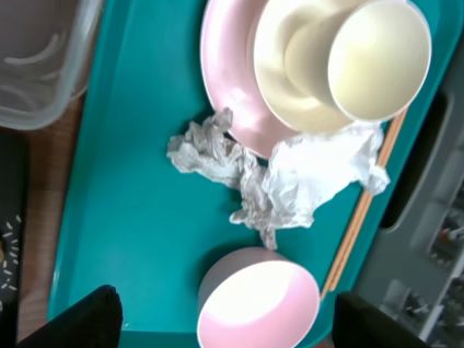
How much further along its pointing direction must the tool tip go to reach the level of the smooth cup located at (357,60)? 0.164 m
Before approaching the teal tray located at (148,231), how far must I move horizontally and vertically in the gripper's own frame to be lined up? left: 0.070 m / down: 0.108 m
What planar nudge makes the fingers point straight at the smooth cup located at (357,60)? right: 0.082 m / up: 0.040 m
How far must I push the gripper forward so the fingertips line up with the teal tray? 0.190 m
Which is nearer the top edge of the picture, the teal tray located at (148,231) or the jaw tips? the teal tray located at (148,231)
